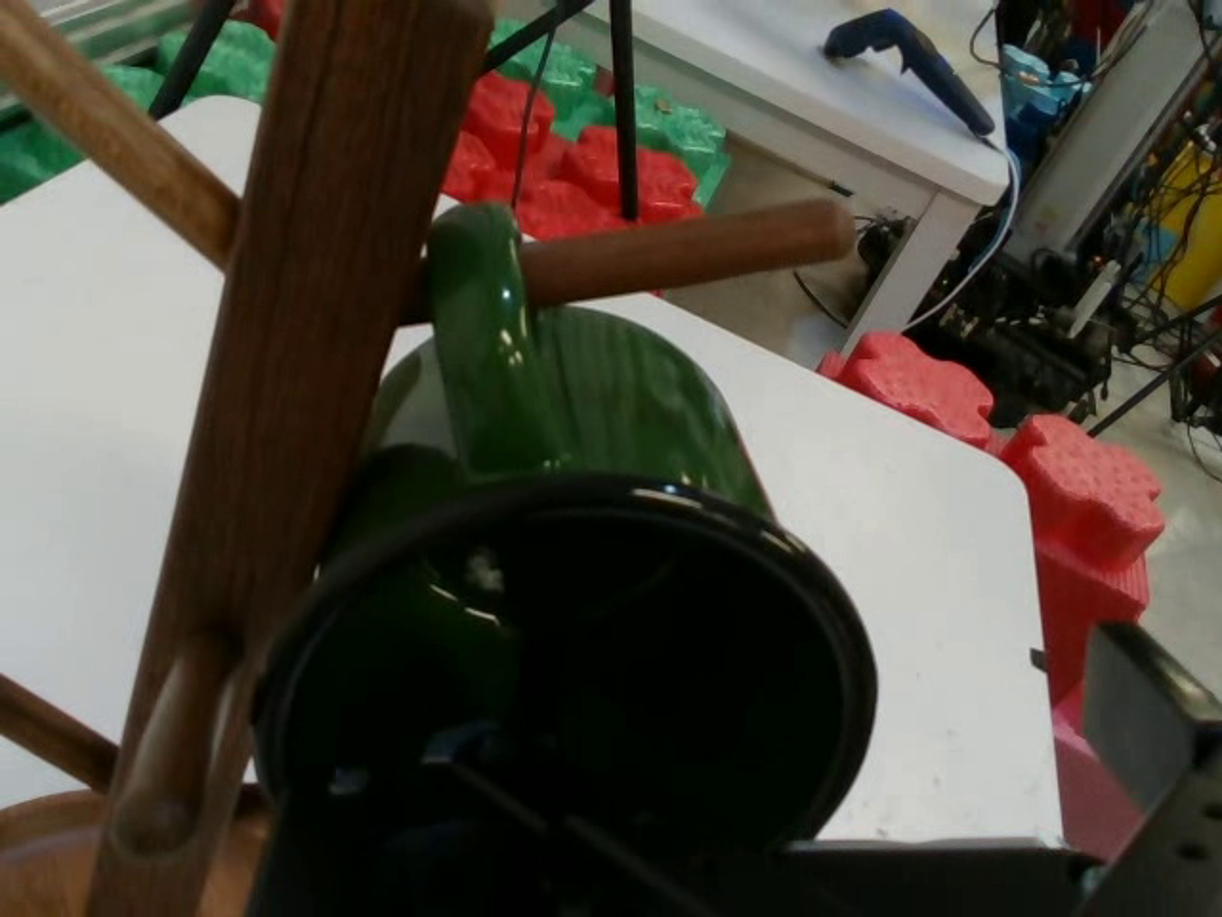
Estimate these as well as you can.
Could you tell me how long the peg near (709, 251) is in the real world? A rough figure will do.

approximately 45 millimeters

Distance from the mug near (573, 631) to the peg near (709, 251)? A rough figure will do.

approximately 110 millimeters

